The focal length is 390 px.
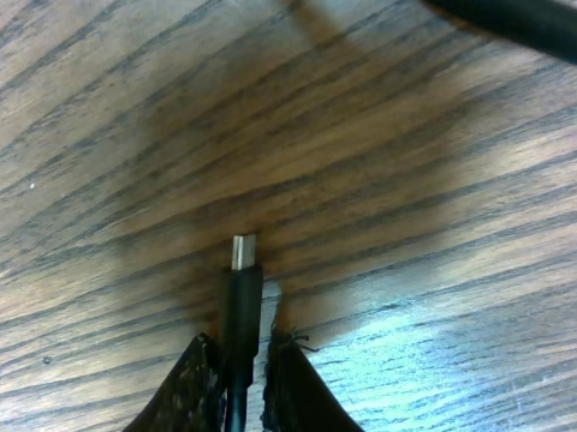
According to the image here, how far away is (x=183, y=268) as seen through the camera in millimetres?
92

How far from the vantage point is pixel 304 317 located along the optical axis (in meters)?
0.096

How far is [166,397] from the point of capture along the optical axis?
0.062 metres

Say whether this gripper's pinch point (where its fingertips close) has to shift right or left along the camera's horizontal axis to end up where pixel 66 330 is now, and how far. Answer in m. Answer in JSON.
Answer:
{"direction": "left", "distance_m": 0.051}

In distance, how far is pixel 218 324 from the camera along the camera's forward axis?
9.8cm

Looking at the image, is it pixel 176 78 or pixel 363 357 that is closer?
pixel 176 78

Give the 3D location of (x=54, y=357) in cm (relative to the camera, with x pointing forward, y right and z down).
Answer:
(10.3, -6.5, 3.9)

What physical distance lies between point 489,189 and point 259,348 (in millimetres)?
64

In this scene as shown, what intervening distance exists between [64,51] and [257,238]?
0.185 feet

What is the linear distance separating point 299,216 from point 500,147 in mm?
43

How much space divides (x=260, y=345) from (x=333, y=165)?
4.9cm

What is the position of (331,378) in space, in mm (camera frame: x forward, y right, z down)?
(103, 11, 42)

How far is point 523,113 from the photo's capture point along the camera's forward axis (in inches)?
3.12

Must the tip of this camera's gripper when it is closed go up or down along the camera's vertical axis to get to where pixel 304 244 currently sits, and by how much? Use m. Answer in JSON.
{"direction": "up", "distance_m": 0.028}

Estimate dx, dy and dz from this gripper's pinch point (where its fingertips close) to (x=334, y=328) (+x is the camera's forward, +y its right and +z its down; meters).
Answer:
(0.003, 0.020, -0.007)

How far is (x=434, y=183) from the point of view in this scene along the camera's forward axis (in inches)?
3.32

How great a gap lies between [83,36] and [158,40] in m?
0.015

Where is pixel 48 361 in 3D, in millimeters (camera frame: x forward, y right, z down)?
(103, -67, 41)

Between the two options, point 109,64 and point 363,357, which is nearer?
point 109,64

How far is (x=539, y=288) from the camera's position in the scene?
9.3cm

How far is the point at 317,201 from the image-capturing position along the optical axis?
0.086m

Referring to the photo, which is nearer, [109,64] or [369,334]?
[109,64]

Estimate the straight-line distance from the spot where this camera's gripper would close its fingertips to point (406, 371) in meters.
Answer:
0.040

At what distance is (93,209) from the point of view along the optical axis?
8.7cm

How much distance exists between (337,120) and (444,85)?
21mm
